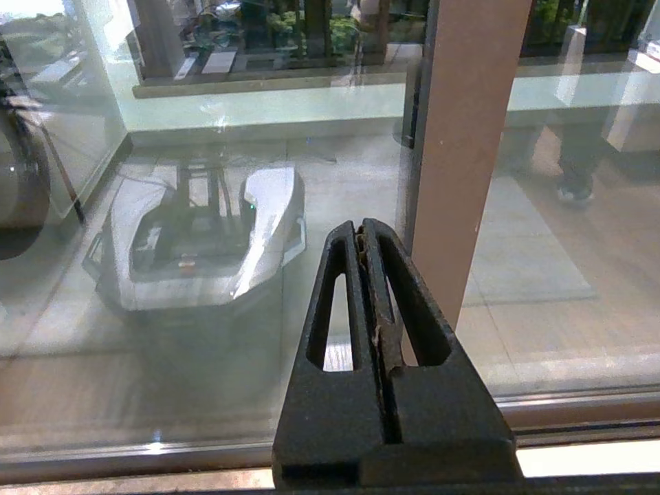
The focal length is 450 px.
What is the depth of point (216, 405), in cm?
106.5
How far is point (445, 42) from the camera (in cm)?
43.7
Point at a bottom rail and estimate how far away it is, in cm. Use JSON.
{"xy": [605, 405], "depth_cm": 120.5}
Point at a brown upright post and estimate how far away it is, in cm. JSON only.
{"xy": [467, 137], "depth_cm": 50.9}
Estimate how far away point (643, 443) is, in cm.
131.6
